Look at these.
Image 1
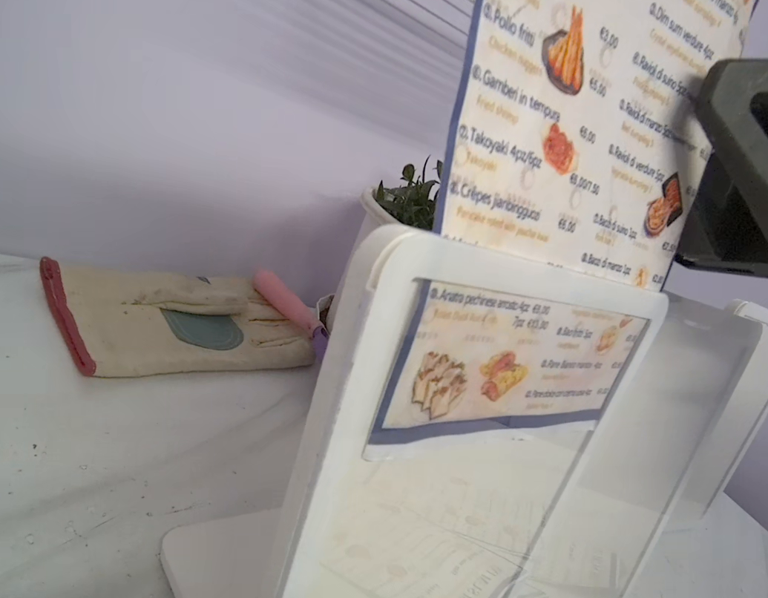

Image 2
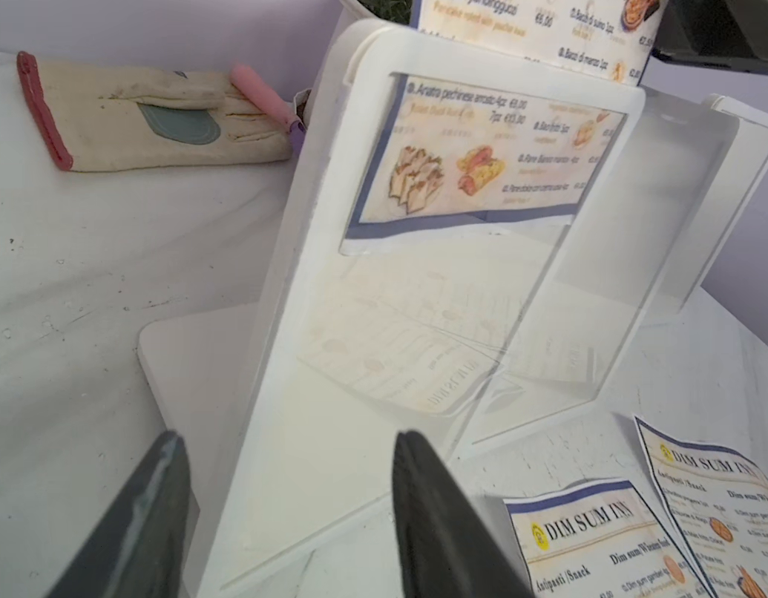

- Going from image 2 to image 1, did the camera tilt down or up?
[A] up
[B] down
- A
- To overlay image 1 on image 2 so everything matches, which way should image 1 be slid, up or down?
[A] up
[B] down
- A
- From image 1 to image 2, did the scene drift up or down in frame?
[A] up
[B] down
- A
